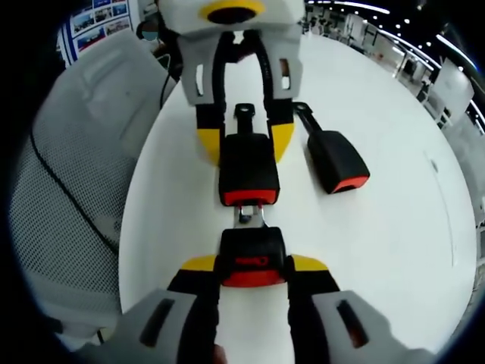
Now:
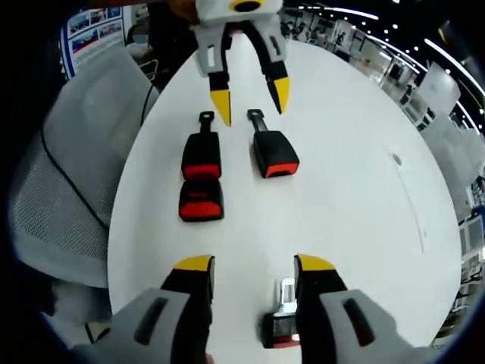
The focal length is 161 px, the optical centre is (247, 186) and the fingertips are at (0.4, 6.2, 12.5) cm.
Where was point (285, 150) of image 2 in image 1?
[354, 160]
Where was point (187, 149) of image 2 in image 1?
[225, 161]
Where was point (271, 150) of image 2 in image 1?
[339, 160]
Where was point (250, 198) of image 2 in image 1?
[316, 220]
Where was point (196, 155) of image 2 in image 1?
[241, 174]
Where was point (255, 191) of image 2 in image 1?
[320, 210]
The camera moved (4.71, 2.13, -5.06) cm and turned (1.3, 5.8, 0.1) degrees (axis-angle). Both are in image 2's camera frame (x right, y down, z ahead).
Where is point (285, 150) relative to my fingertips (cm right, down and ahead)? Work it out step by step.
In image 1: (354, 160)
Lens distortion: too large to triangulate
Depth by eye ≈ 20.3 cm
Right of the camera ≈ 4.9 cm
Down from the camera ≈ -4.7 cm
Offset = (right, down, depth) - fingertips = (4.9, -4.7, 20.3) - (0.4, 6.2, 12.5) = (4.5, -10.9, 7.8) cm
Between the fingers? no
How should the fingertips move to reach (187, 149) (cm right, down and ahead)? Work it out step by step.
In image 1: (225, 161)
Lens distortion: too large to triangulate
Depth by eye ≈ 18.5 cm
Right of the camera ≈ -7.4 cm
Down from the camera ≈ -4.5 cm
Offset = (right, down, depth) - fingertips = (-7.4, -4.5, 18.5) - (0.4, 6.2, 12.5) = (-7.8, -10.7, 6.0) cm
Between the fingers? no
